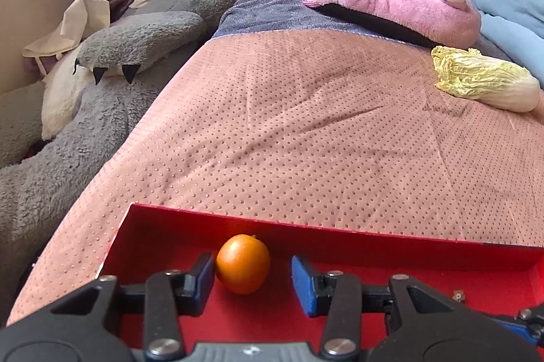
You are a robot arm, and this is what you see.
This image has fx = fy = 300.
Input: Suppose the orange fruit at (243, 269) and the napa cabbage were shifted, keeping their distances from the camera, so it looked straight through both. Which would be at the back, the orange fruit at (243, 269) or the napa cabbage?
Output: the napa cabbage
Input: A guess about which side of the napa cabbage the grey plush toy is on turned out incorrect. Which side was guessed, right or left?
Output: right
Input: Does the napa cabbage fall short of being as far from the camera as the grey plush toy?
Output: yes
Input: If the image were wrongly displayed as its mirror image, which way would one look from the napa cabbage to find the grey plush toy, left or right?
Output: right
Input: When adding a border on one side to centre the red tray at (390, 258), which side is left without a border, left or right?
Output: left
